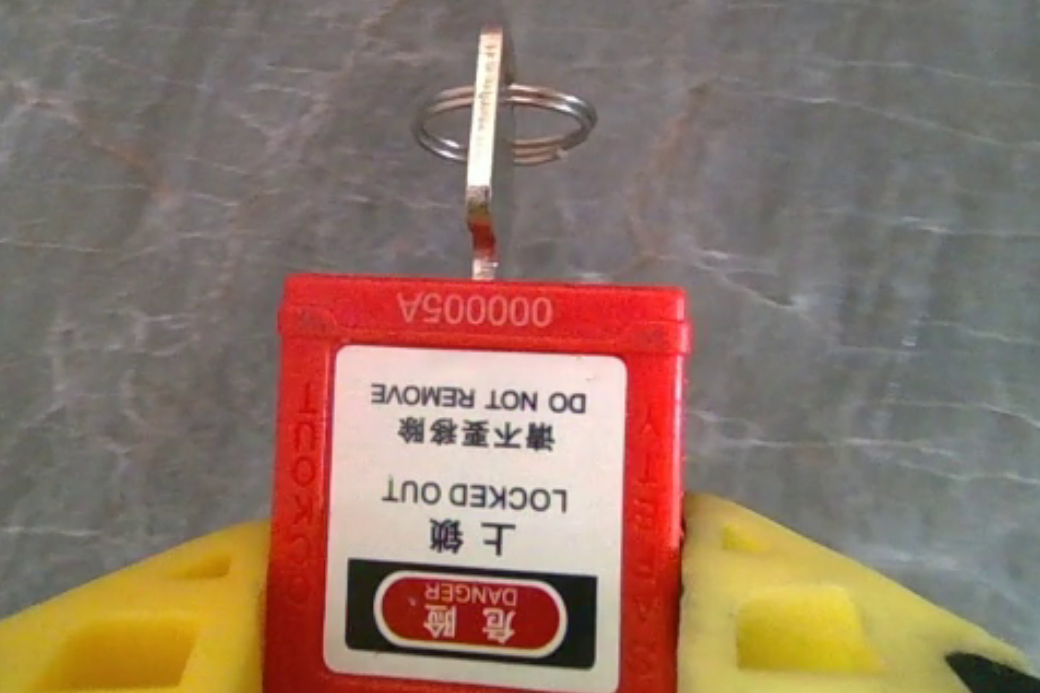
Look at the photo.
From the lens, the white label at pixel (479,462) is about 8 centimeters away.
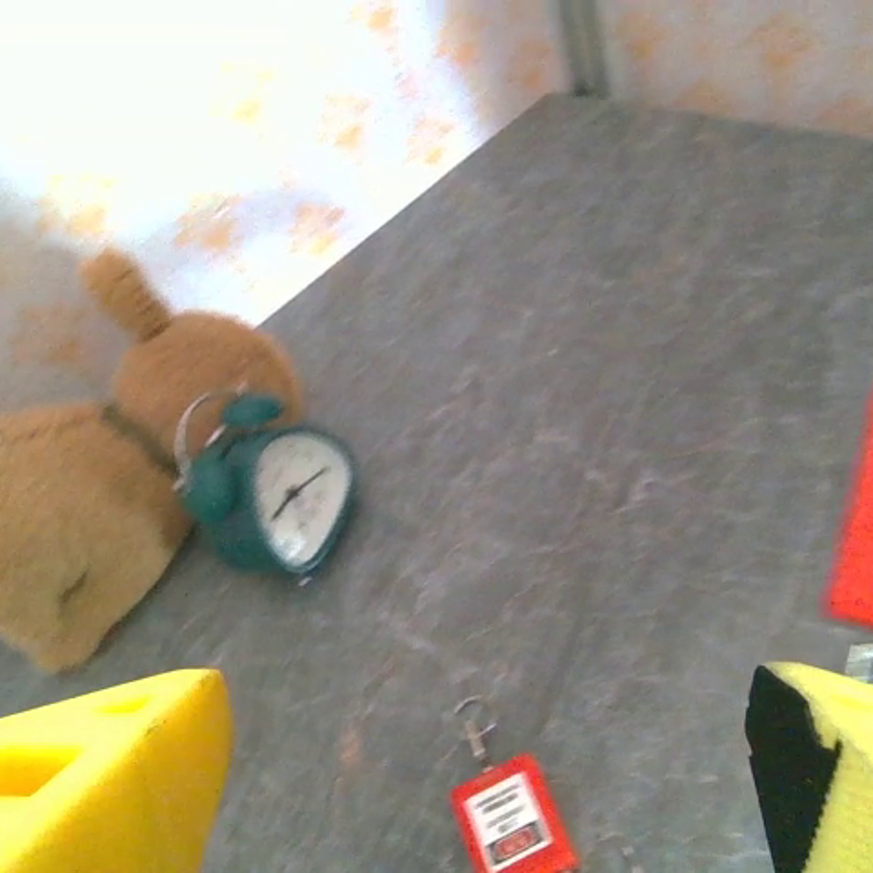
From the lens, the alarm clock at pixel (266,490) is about 39 centimeters away.
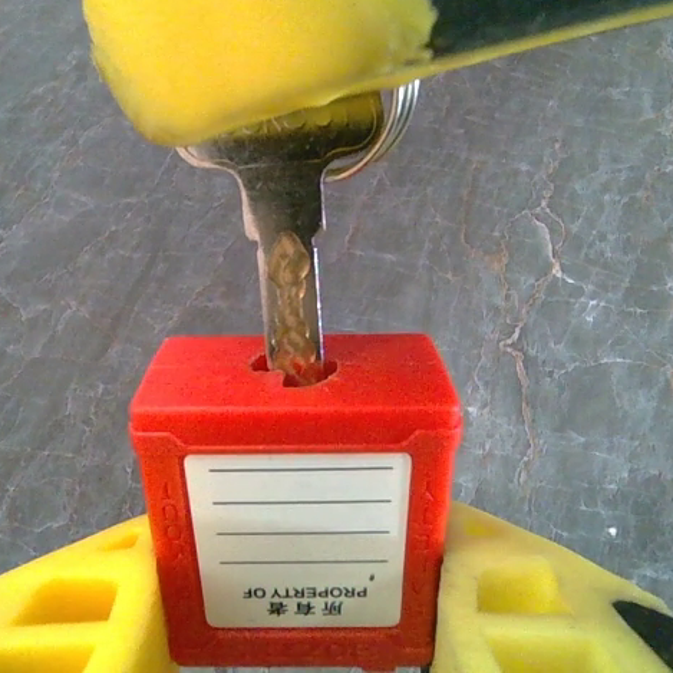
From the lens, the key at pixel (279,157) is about 6 centimeters away.
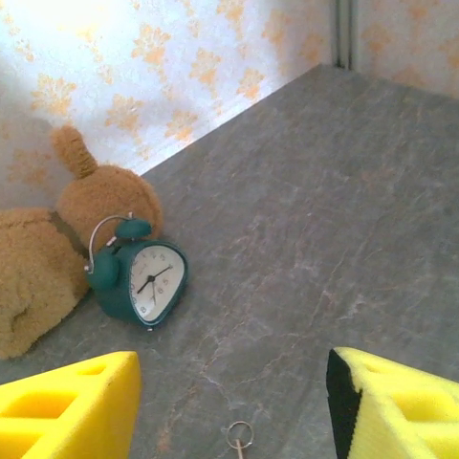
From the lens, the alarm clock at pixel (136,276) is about 35 centimeters away.
